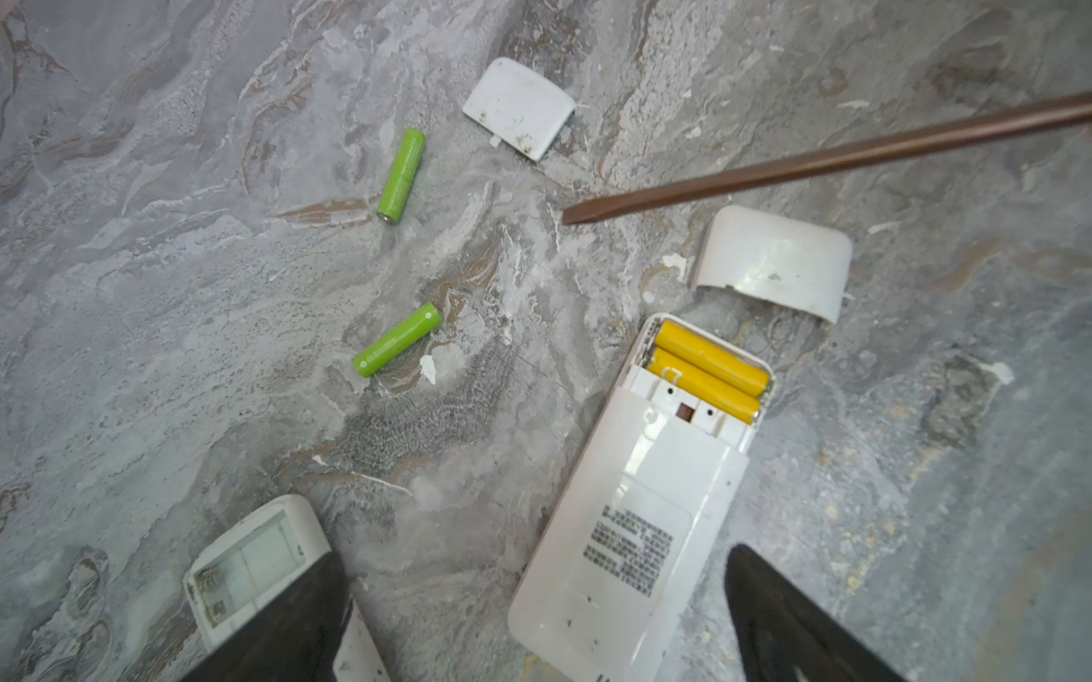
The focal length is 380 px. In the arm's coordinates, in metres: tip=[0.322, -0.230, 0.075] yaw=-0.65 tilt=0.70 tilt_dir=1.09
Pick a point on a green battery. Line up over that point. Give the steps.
Green battery: at (411, 150)
Spot straight below the gripper: (549, 530)
Offset right in the picture ~ -0.063 m
Offset up in the picture ~ 0.158 m
Picture right, in the arm's axes = (cos(yaw), sin(yaw)) = (cos(-0.65), sin(-0.65)) = (0.796, -0.605)
Picture up, in the arm's axes = (-sin(yaw), cos(yaw)) = (0.605, 0.796)
Move = offset right * picture right + offset up * picture up = -0.063 * (0.796, -0.605) + 0.158 * (0.605, 0.796) = (0.045, 0.164) m
Goal = tip + move = (0.322, -0.230) + (0.045, 0.164) = (0.367, -0.066) m
Length of the move = sqrt(0.045**2 + 0.164**2) = 0.170 m
Lined up before the move (within 0.02 m)? 0.170 >= 0.02, so no
